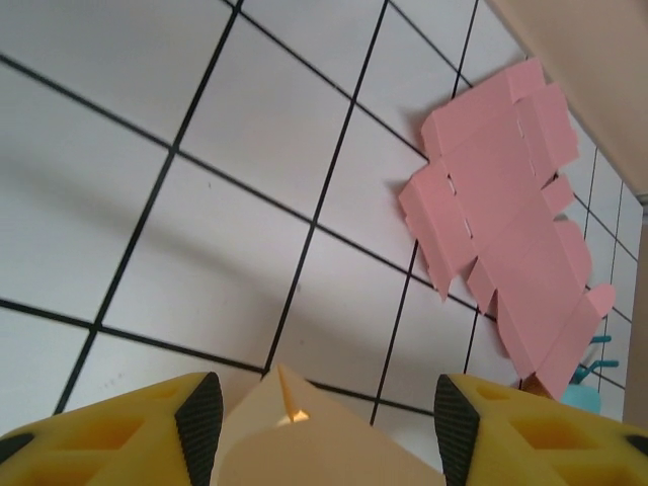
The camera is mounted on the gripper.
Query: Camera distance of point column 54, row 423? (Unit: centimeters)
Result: 6.8 cm
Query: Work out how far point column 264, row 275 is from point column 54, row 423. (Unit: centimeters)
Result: 18.1 cm
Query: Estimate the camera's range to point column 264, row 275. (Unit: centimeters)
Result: 24.9 cm
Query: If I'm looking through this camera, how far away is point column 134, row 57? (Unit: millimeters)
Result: 209 mm
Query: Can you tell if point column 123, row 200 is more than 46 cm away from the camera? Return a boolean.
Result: false
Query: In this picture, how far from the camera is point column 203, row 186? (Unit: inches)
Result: 9.0 in
